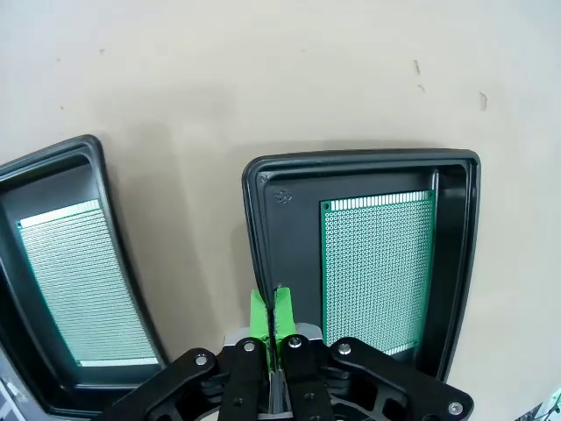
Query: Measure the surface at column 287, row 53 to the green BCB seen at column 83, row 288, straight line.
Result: The estimated distance from the green BCB seen at column 83, row 288 to the surface at column 287, row 53 is 19.3cm.
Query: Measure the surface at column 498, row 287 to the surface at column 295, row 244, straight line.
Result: The estimated distance from the surface at column 295, row 244 to the surface at column 498, row 287 is 18.5cm.
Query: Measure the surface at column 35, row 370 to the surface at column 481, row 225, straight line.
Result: The estimated distance from the surface at column 481, row 225 to the surface at column 35, row 370 is 35.5cm.
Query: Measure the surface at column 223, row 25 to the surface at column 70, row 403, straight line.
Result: The estimated distance from the surface at column 70, row 403 to the surface at column 223, row 25 is 29.1cm.
